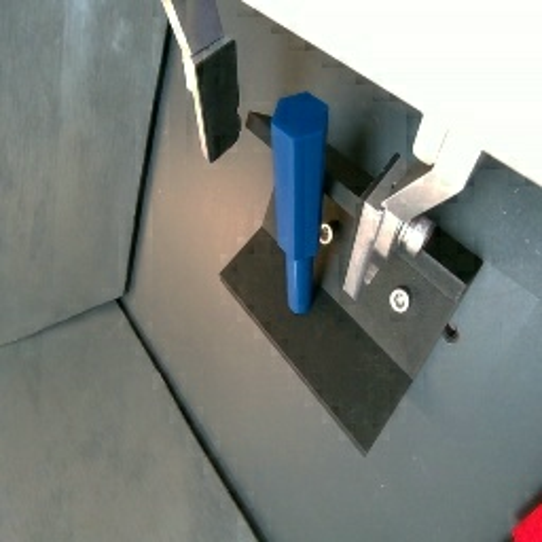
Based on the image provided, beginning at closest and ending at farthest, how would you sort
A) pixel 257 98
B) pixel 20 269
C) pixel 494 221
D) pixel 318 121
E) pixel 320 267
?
pixel 318 121 < pixel 494 221 < pixel 320 267 < pixel 257 98 < pixel 20 269

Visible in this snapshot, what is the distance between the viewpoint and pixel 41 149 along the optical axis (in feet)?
1.011

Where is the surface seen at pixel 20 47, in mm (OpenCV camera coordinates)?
(-206, -141, 276)

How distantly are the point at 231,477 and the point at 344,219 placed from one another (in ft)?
0.683

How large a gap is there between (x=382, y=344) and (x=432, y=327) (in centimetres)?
2.8

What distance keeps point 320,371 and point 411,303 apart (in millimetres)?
56

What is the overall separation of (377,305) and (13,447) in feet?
1.264

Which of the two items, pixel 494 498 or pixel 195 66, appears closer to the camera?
pixel 195 66

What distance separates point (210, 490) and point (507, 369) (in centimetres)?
24.2

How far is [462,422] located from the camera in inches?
6.70

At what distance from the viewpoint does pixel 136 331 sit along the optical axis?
0.377 metres

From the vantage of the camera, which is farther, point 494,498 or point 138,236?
point 138,236

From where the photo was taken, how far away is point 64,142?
0.306 m

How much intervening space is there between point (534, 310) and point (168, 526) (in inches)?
11.61

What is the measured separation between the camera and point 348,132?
19.2 centimetres

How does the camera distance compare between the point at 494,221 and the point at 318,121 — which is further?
the point at 494,221

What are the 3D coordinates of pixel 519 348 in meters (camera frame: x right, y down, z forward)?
(0.118, 0.027, 0.151)

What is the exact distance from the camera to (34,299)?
1.217ft

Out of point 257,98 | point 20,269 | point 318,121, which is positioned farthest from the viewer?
point 20,269

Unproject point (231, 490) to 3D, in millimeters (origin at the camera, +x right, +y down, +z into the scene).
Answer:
(-30, 150, 299)

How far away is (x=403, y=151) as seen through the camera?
0.570 feet

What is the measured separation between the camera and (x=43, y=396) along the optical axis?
14.15 inches

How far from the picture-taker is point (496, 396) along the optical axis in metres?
0.159
